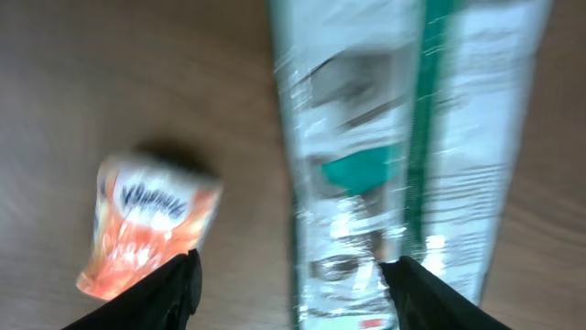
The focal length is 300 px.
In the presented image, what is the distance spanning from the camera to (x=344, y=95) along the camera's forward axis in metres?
0.145

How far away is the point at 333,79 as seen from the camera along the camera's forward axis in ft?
0.464

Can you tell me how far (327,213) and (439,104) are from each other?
83mm

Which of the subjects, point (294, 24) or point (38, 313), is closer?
point (294, 24)

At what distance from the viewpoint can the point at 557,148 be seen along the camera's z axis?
0.188 m

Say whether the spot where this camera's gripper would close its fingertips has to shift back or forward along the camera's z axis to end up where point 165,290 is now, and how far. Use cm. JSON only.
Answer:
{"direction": "back", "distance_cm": 2.0}

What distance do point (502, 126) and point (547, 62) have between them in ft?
0.162

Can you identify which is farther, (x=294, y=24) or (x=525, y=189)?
(x=525, y=189)

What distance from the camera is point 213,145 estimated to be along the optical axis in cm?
16.2

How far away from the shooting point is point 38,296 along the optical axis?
0.178m

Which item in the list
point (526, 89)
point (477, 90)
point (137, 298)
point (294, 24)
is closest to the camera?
point (137, 298)

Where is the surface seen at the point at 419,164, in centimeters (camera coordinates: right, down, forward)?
(7.2, 0.0, 16.4)

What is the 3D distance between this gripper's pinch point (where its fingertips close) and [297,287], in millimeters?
111

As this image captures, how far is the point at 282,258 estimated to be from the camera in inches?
7.49

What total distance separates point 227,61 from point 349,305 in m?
0.167

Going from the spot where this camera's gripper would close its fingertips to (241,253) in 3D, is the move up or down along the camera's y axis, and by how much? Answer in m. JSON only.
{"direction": "down", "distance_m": 0.021}

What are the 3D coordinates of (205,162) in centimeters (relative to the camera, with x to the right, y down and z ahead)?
(-4.7, -0.1, 16.4)

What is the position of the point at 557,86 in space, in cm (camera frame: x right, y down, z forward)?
(15.8, -4.6, 17.5)

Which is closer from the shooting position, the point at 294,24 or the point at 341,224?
the point at 294,24

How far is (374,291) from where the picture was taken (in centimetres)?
19.1

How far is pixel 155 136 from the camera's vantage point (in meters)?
0.156

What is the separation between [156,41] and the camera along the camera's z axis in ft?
0.468

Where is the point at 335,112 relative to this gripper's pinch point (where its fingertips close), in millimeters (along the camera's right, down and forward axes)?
(22, -60, 51)

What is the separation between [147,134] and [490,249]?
0.766 feet

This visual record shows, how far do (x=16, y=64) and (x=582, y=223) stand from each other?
0.355 metres

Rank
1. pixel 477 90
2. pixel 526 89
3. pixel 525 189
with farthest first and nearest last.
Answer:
pixel 525 189 > pixel 526 89 > pixel 477 90

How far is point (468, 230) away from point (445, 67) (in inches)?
4.09
